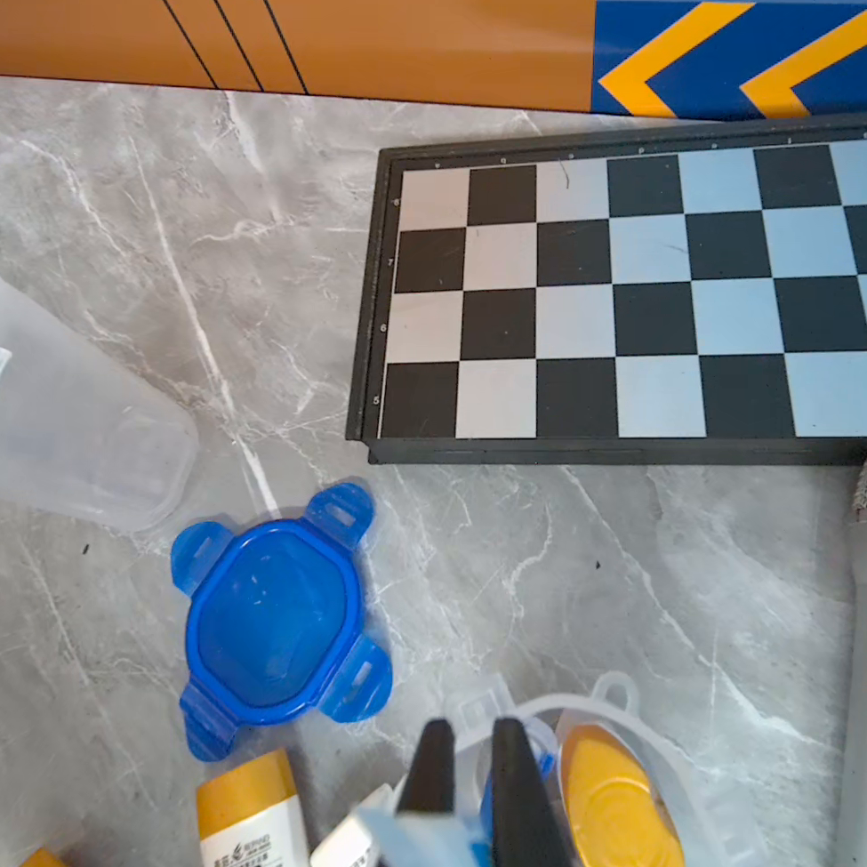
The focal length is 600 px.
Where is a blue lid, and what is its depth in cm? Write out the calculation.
Position in the image: (281, 655)
Edges: (186, 631), (362, 612)
Size in pixels = √((362 - 186)² + (631 - 612)²) = 177 px
Real size ≈ 8.5 cm
Depth = focal length · real size / size in pixels = 600 · 8.5 / 177 = 28.8 cm
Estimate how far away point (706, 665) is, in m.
0.256
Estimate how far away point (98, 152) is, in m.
0.415
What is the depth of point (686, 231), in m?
0.286
